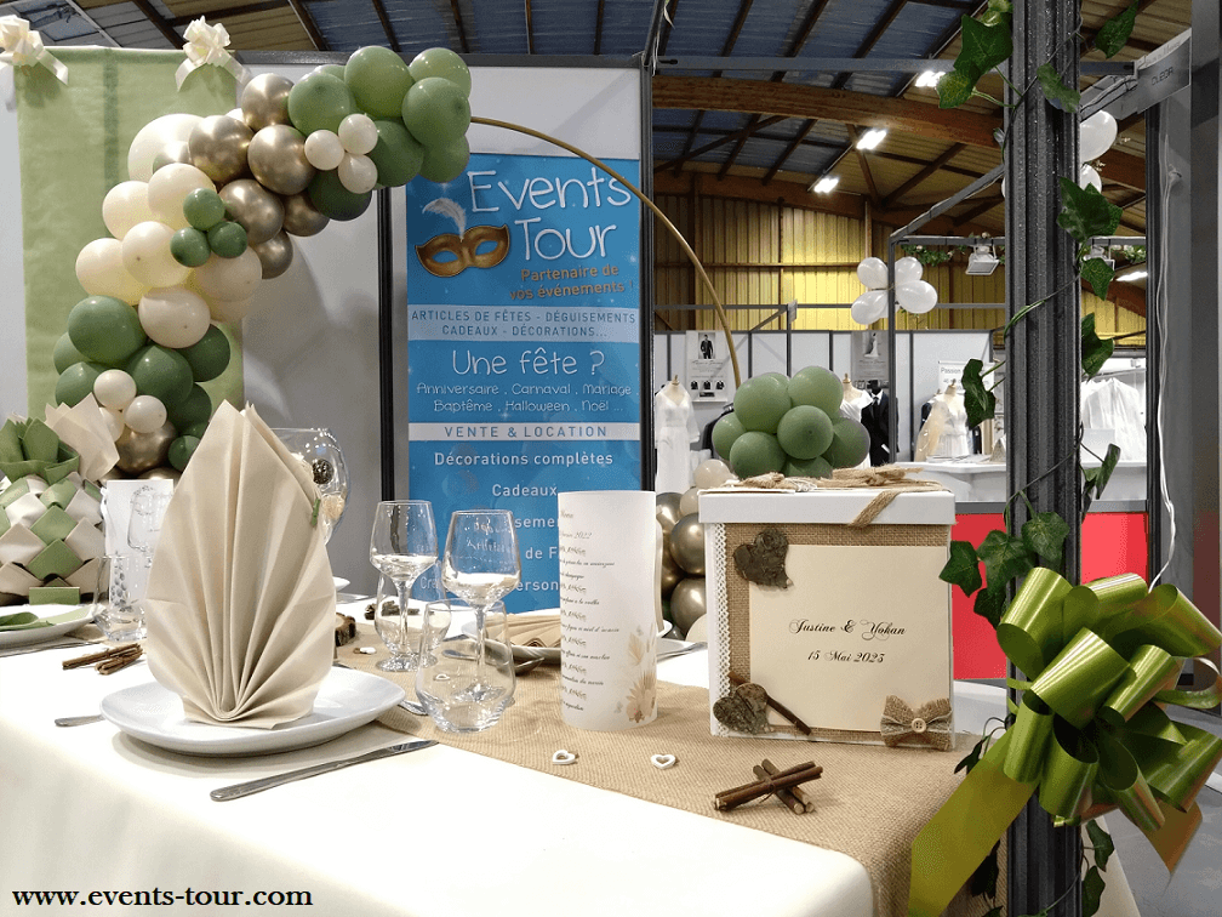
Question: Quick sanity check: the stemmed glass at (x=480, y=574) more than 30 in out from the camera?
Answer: Yes.

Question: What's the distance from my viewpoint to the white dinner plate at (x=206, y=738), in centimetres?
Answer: Approximately 104.6 cm.

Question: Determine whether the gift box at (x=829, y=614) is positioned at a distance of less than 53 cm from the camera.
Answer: No.

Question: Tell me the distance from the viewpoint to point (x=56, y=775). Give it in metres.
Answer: Approximately 1.097 m.

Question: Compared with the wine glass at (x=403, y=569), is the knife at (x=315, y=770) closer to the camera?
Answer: Yes.

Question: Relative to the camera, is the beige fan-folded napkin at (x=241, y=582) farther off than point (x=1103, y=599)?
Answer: Yes.

